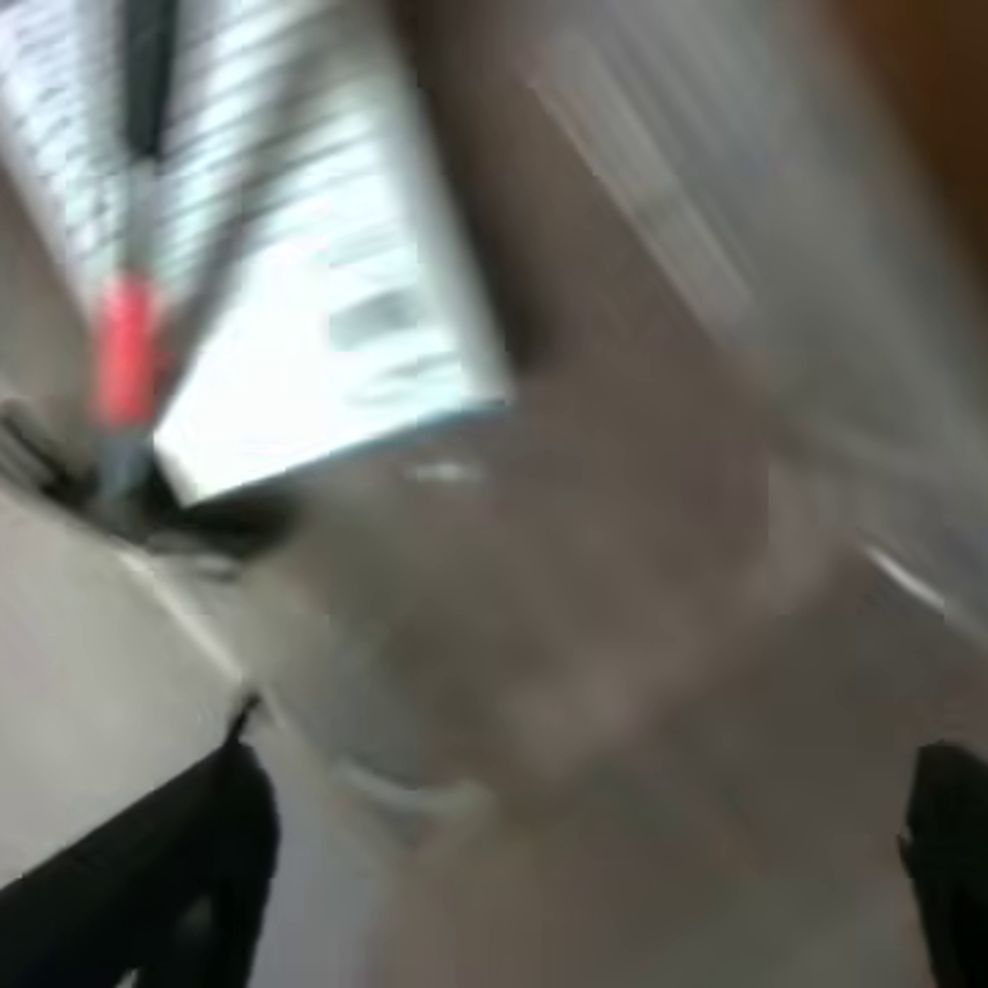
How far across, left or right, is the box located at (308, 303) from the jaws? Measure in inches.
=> 2.2 inches left
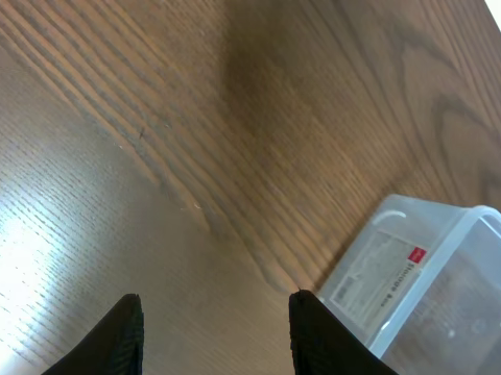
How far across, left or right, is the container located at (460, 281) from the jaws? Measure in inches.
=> 10.6 inches right
